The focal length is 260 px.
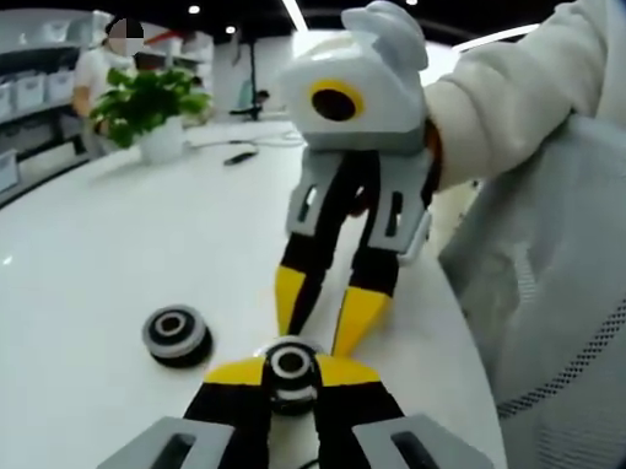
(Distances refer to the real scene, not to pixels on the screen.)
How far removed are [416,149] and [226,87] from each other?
15.934 ft

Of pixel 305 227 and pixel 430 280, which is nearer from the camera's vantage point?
pixel 305 227

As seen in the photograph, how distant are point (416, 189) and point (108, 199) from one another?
510mm

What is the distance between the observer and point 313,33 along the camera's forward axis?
150.63 inches

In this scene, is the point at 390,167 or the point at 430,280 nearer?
the point at 390,167

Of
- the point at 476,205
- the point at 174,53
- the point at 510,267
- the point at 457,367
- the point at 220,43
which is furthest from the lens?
the point at 220,43

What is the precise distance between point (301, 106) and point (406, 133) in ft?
0.188

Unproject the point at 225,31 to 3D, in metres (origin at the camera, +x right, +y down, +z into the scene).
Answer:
(-1.523, -3.819, 3.574)

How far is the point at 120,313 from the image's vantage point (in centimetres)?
15.8

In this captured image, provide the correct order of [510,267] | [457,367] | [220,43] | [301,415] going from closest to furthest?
[301,415] → [457,367] → [510,267] → [220,43]

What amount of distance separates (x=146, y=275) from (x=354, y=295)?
0.188 m

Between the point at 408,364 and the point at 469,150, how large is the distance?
171 millimetres

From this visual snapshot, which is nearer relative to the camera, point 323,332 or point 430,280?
point 323,332

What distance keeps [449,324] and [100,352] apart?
0.253 meters

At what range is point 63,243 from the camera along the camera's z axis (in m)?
0.239

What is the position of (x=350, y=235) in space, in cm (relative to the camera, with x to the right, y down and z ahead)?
(4.1, 0.1, 28.0)

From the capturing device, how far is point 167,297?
0.181 m

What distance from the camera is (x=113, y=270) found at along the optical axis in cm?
20.3

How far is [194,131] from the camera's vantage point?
4.110ft

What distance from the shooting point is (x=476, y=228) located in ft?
0.723

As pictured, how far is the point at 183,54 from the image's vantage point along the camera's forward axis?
2.737 meters

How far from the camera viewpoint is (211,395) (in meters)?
0.067

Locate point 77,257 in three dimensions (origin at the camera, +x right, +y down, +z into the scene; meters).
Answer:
(-0.277, 0.027, 0.215)
